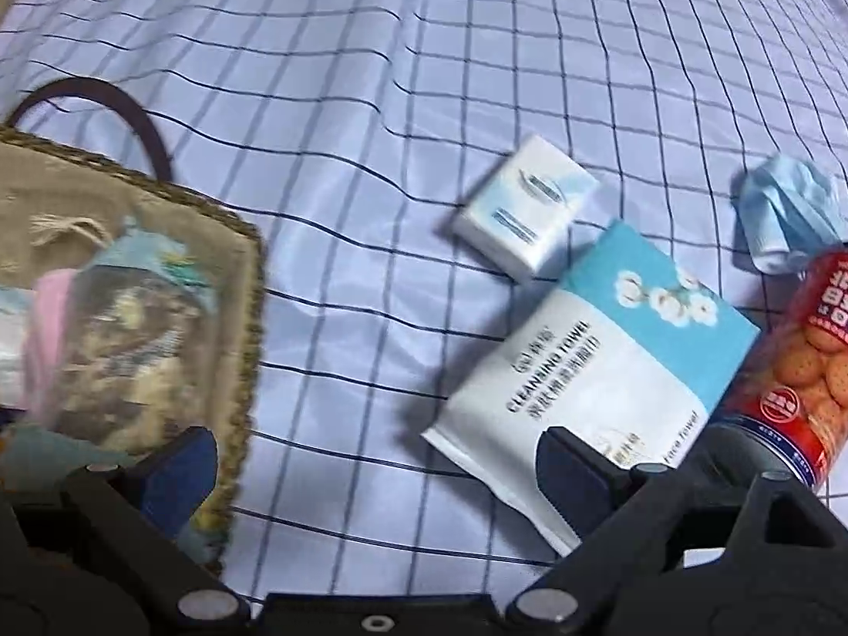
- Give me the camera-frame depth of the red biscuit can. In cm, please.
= 22
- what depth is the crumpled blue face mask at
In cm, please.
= 30
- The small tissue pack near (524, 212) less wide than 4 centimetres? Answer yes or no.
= no
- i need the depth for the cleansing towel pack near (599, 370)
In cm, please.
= 24
